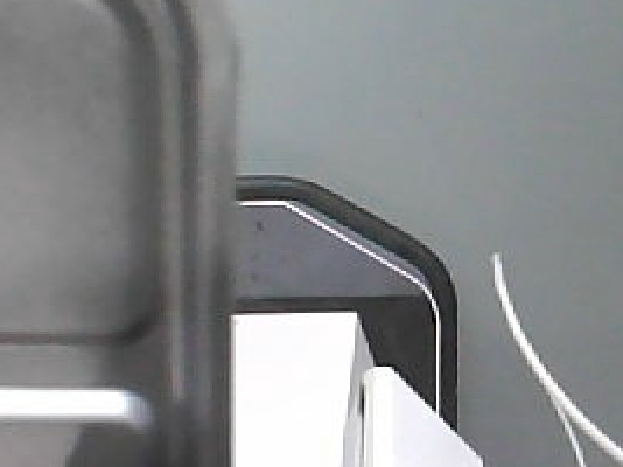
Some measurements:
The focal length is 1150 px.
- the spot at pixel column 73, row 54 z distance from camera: 0.122 meters.
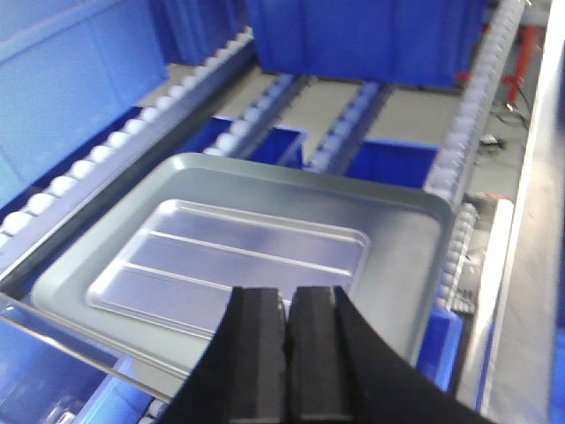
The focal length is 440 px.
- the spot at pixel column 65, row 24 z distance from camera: 0.526 meters.
